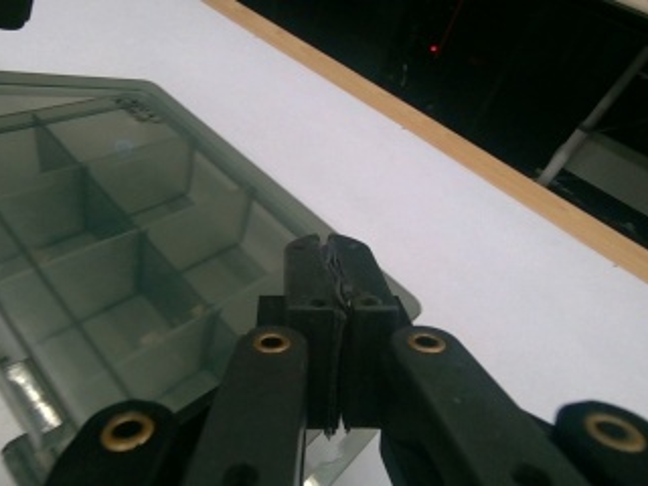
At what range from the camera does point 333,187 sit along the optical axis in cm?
31.2

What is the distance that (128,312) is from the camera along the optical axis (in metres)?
0.191

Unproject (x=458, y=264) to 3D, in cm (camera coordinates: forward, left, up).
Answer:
(29.2, -8.6, -1.4)

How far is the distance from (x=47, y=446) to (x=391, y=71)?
173.3 centimetres

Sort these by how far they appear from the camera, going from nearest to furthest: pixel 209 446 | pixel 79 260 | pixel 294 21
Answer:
pixel 209 446 → pixel 79 260 → pixel 294 21

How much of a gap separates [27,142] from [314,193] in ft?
0.558

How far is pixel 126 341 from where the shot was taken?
18.2cm

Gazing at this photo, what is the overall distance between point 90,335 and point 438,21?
6.477 feet

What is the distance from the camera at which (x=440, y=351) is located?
6.8 cm

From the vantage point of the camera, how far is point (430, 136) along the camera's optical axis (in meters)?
0.465

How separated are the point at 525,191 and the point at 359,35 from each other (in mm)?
1228

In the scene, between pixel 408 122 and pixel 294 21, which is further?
pixel 294 21

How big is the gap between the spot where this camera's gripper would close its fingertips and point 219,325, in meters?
0.065

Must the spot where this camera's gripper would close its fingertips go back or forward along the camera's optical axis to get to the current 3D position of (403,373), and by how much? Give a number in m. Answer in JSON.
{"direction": "back", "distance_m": 0.047}

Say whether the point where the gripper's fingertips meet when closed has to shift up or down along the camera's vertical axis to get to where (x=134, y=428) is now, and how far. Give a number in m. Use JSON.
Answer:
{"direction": "down", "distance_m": 0.017}

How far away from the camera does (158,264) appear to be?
173mm

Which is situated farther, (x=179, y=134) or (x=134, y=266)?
(x=179, y=134)

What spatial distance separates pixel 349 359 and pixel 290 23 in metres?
1.640

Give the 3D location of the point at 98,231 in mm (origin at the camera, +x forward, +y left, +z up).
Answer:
(205, 110, 5)

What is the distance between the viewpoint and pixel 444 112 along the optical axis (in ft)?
6.257

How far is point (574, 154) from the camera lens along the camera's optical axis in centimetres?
154.7

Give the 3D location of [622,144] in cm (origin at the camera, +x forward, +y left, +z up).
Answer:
(151.4, -96.8, 32.0)

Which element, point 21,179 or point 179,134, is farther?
point 179,134

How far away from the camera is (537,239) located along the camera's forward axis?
342 millimetres

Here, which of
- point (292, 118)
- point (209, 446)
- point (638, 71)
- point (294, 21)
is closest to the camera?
point (209, 446)

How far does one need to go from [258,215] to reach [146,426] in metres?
0.175

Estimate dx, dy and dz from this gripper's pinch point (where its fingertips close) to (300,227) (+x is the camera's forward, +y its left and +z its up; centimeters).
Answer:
(9.5, 1.0, 1.4)
